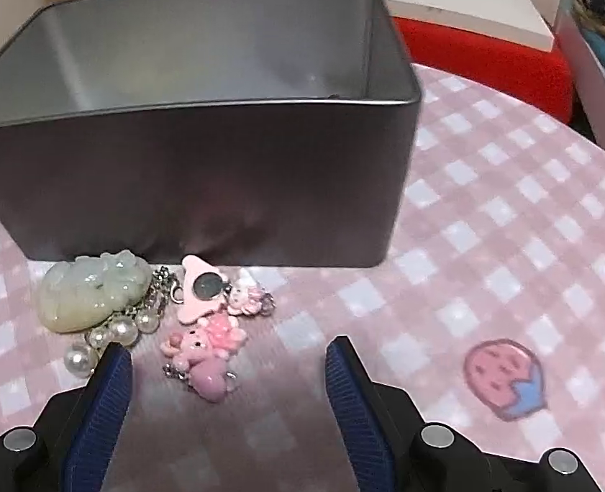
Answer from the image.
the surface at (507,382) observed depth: 13.1 cm
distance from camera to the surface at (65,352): 12.7 cm
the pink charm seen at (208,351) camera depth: 13.3 cm
